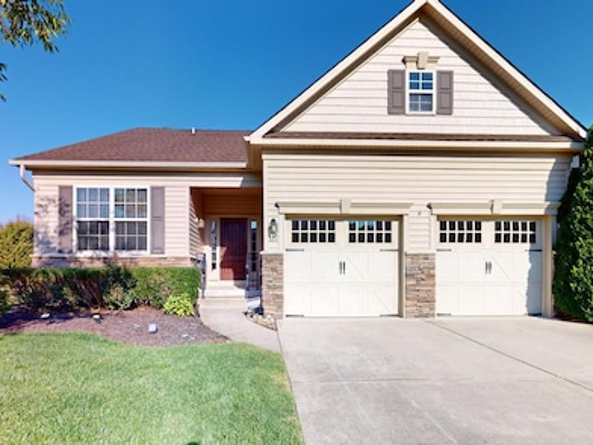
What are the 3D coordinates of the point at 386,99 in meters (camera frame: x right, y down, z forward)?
(2.03, -2.83, 8.84)

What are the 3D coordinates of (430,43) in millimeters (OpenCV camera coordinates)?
(3070, -4163, 9023)

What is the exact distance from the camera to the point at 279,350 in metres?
5.97

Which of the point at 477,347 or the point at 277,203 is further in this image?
the point at 277,203

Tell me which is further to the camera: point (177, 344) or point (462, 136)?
point (462, 136)

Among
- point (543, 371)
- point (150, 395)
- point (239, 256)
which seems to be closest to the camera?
point (150, 395)

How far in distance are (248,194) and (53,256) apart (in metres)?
5.80

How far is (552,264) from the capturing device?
8918 millimetres

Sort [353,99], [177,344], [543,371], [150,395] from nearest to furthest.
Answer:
[150,395] < [543,371] < [177,344] < [353,99]

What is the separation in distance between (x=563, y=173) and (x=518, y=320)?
353 centimetres

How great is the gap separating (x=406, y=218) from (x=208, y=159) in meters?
5.41

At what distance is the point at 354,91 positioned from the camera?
8778mm

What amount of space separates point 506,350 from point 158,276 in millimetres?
7063

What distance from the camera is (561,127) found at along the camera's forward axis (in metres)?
9.09

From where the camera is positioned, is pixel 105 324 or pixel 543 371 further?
pixel 105 324

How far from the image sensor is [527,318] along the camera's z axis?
8.78 meters

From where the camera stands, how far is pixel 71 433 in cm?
298

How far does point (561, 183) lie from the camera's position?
9061 mm

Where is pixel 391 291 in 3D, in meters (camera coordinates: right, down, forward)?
(2.10, 1.55, 8.72)

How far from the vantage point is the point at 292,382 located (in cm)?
450

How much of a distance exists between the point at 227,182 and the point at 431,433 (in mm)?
8215

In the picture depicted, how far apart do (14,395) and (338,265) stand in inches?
245

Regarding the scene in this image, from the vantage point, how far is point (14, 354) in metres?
5.20
